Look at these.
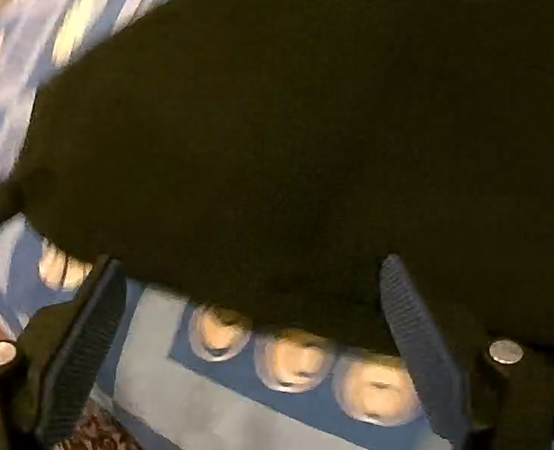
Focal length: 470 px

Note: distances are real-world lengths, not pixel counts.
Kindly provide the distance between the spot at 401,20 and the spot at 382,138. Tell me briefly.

That's roughly 63 millimetres.

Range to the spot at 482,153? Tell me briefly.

It's 170 millimetres away.

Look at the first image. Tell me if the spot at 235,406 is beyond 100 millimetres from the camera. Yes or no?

yes

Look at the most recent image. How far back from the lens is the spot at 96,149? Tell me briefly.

I'd estimate 324 millimetres.

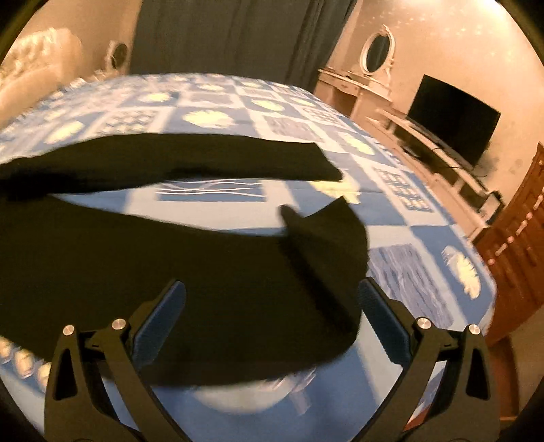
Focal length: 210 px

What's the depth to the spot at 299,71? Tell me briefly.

Estimated at 2482 millimetres.

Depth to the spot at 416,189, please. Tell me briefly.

Its depth is about 519 millimetres.

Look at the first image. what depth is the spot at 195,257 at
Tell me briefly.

Approximately 246 millimetres.

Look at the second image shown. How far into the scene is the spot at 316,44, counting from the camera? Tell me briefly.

2177 millimetres.

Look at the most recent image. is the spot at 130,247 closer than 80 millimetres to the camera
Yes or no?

no

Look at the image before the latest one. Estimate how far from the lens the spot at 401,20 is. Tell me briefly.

The depth is 205 millimetres.

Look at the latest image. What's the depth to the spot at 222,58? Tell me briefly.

It's about 2122 millimetres away.

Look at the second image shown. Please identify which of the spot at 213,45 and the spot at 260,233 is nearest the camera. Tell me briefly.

The spot at 260,233 sits closer.

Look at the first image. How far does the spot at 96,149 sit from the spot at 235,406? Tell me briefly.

The distance is about 213 millimetres.

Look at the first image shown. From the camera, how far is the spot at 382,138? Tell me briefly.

Somewhere near 197 millimetres.

